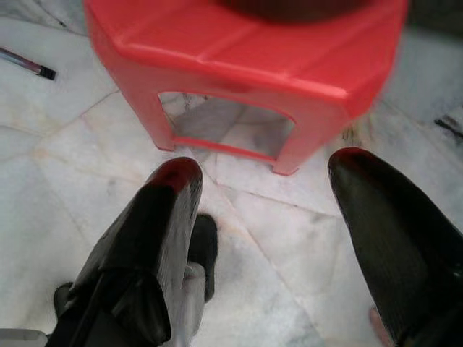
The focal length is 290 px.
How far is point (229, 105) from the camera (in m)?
0.66
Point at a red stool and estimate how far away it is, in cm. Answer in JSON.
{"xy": [319, 72], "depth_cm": 22.7}
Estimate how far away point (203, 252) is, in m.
0.57
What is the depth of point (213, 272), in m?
0.63
